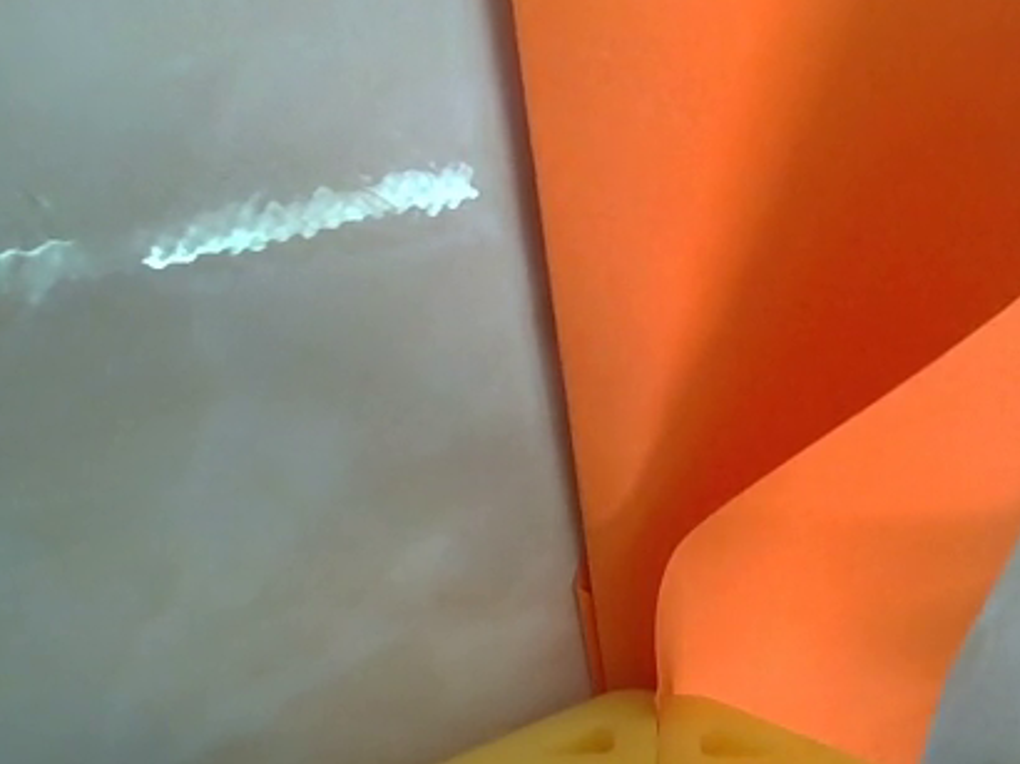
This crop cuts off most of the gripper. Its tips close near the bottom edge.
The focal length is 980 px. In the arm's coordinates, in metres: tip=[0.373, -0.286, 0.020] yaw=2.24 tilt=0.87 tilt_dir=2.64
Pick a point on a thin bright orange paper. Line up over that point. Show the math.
Thin bright orange paper: pixel (879, 150)
Where the gripper would land: (632, 728)
Gap right in the image ≈ 0.024 m
Gap up in the image ≈ 0.056 m
Image right, in the arm's axes = (cos(yaw), sin(yaw)) = (cos(2.24), sin(2.24)) = (-0.620, 0.784)
Image up, in the arm's axes = (-sin(yaw), cos(yaw)) = (-0.784, -0.620)
Move = gap right × image right + gap up × image up = 0.024 × (-0.620, 0.784) + 0.056 × (-0.784, -0.620) = (-0.059, -0.016) m
Target = tip + move = (0.373, -0.286) + (-0.059, -0.016) = (0.314, -0.302) m
Distance to move = √((-0.059)² + (-0.016)²) = 0.061 m
Lined up to begin with (within 0.02 m)? 0.061 ≥ 0.02, so no
